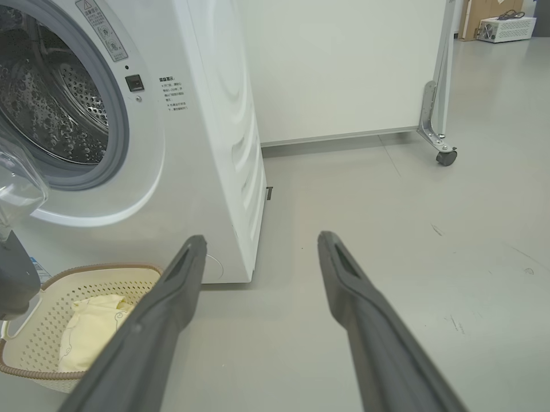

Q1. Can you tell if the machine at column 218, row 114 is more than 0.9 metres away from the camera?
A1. no

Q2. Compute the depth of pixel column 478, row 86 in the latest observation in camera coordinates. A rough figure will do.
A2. Somewhere near 1.49 metres.

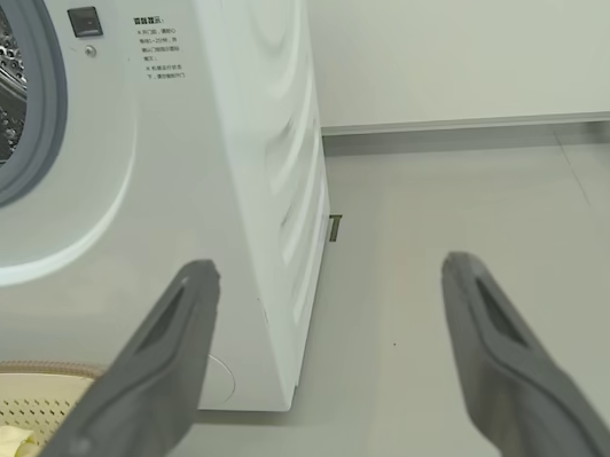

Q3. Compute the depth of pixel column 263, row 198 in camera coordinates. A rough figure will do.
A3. I'd estimate 0.54 metres.

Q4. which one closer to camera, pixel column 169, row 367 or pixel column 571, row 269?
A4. Pixel column 169, row 367 is closer to the camera.

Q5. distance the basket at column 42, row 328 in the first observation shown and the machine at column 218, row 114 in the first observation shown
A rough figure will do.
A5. 0.54 metres or so.

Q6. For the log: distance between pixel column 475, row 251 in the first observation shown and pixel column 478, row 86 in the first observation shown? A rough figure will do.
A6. Straight line: 1.26 metres.

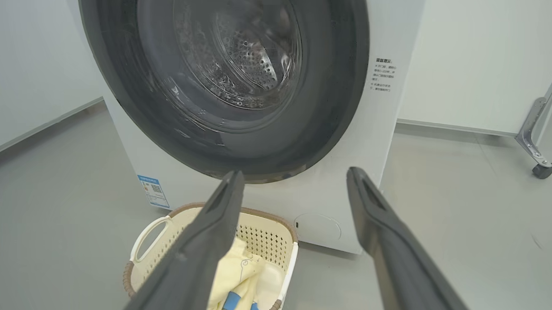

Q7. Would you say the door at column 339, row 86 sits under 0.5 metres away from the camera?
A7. yes

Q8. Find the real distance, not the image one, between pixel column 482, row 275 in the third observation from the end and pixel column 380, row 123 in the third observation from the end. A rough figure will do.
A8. I get 0.64 metres.

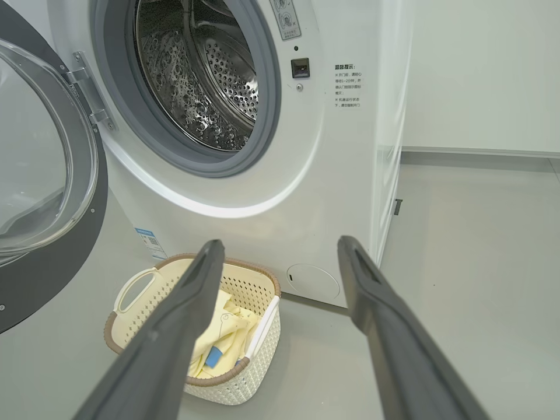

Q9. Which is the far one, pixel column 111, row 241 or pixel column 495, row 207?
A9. Pixel column 111, row 241 lies farther out.

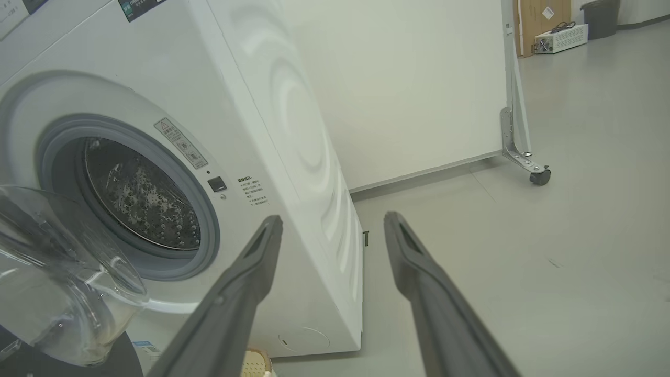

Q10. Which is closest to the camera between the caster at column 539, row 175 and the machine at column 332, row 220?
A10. The machine is nearer the lens.

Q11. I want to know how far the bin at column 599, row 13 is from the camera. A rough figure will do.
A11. I'd estimate 2.05 metres.

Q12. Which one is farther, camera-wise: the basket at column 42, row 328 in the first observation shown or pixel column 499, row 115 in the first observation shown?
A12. Pixel column 499, row 115 in the first observation shown sits farther back.

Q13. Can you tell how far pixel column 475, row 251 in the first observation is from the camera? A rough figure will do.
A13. Roughly 0.66 metres from the viewpoint.

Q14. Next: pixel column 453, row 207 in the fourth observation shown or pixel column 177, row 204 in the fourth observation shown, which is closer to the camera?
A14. The nearer one is pixel column 177, row 204 in the fourth observation shown.

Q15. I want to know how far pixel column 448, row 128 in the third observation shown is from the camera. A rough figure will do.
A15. I'd say 1.00 metres.

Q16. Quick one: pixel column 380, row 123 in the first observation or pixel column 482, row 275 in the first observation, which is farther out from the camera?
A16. It's pixel column 380, row 123 in the first observation.

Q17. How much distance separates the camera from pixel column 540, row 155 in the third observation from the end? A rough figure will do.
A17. It's roughly 0.82 metres from the lens.

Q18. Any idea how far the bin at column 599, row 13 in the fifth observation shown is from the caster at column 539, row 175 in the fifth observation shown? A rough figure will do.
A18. roughly 2.48 metres

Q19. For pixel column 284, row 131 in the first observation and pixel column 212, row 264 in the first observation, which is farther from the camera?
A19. Pixel column 284, row 131 in the first observation is further.

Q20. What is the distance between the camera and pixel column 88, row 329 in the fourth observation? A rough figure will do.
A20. Maybe 0.66 metres.

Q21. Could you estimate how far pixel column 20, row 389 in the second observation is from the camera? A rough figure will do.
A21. Somewhere near 0.62 metres.

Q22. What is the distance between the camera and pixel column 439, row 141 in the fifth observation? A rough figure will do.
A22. It's 0.96 metres away.

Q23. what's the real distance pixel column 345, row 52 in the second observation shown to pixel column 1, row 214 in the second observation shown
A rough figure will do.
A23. About 0.67 metres.

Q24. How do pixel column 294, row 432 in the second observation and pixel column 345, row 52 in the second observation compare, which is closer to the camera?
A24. That's pixel column 294, row 432 in the second observation.

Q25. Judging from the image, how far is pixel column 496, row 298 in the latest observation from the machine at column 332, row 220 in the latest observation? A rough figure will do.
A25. Around 0.40 metres.

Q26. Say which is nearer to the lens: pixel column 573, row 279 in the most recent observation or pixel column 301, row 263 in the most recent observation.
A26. Pixel column 301, row 263 in the most recent observation is closer to the camera.

